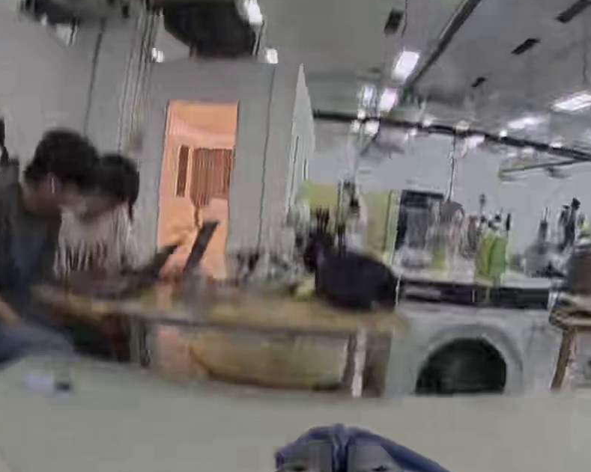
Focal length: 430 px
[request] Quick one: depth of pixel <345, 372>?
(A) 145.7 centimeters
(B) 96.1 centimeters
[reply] (A) 145.7 centimeters
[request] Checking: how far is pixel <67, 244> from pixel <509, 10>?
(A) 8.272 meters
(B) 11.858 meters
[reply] (A) 8.272 meters
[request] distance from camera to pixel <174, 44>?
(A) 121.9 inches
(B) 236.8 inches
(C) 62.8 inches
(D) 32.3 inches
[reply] (B) 236.8 inches
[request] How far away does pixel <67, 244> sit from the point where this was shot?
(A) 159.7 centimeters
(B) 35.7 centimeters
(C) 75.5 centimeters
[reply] (A) 159.7 centimeters
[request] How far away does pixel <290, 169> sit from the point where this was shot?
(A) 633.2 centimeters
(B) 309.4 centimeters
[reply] (A) 633.2 centimeters
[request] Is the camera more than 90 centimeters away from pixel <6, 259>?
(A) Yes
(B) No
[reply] (A) Yes
